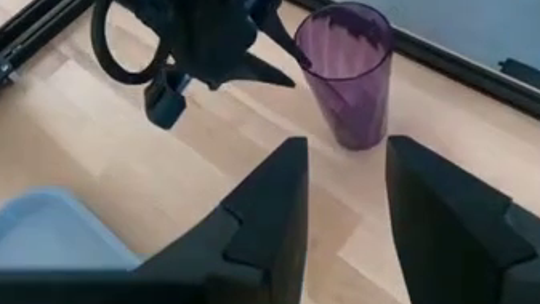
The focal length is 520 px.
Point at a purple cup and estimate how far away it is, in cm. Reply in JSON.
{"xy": [345, 36], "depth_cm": 51.9}
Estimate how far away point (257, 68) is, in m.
0.43
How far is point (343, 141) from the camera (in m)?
0.57
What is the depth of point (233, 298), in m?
0.04
